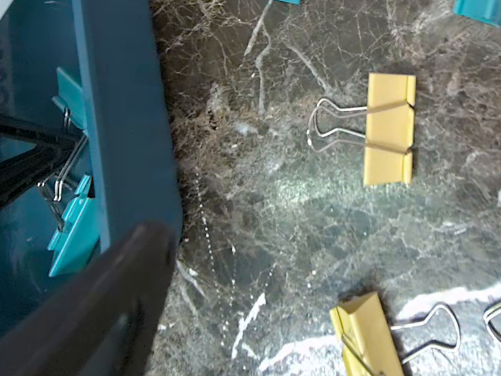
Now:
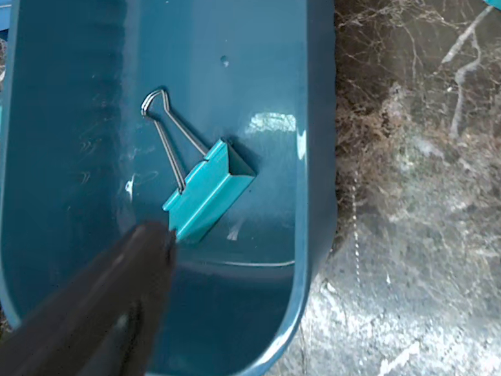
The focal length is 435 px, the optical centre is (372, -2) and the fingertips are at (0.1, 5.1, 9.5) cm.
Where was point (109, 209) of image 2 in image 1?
[6, 264]
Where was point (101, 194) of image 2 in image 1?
out of view
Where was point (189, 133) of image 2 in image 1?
[62, 177]
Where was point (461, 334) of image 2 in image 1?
[293, 275]
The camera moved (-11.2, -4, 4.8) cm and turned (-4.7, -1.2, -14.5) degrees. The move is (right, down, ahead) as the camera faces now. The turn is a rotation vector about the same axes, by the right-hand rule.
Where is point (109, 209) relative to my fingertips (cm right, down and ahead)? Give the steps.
Same point in image 1: (6, 264)
Lens distortion: small
With the camera's turn undone = (6, 264) rotated by (4.7, 1.2, 14.5) degrees = (-13, 122)
Parallax in x = -13 - 109 = -122 px
Pixels from centre = -13 - 372 = -385 px
Depth = (focal length * move right - pixels from centre * move ahead) / parallax = (435 * (-11.2) - (-385) * 4.8) / (-122) = (-4872 - (-1848)) / (-122) = -3024 / (-122) = 24.8 cm
Right of the camera ≈ -15.0 cm
Down from the camera ≈ 11.2 cm
Offset = (right, down, depth) - fingertips = (-15.0, 11.2, 24.8) - (0.1, 5.1, 9.5) = (-15.1, 6.1, 15.3) cm
Between the fingers? no
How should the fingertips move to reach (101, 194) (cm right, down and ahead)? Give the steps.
Same point in image 1: out of view, so can't triangulate
Depth by eye ≈ 24.9 cm
Right of the camera ≈ -15.5 cm
Down from the camera ≈ 10.5 cm
Offset = (right, down, depth) - fingertips = (-15.5, 10.5, 24.9) - (0.1, 5.1, 9.5) = (-15.6, 5.4, 15.4) cm
Between the fingers? no
